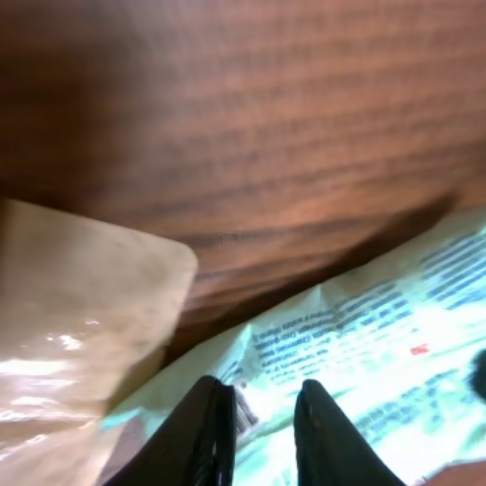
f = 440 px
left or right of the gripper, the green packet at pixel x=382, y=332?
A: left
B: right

B

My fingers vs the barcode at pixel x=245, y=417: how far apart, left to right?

left 3 millimetres

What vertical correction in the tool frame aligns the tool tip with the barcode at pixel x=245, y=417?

down 20 millimetres

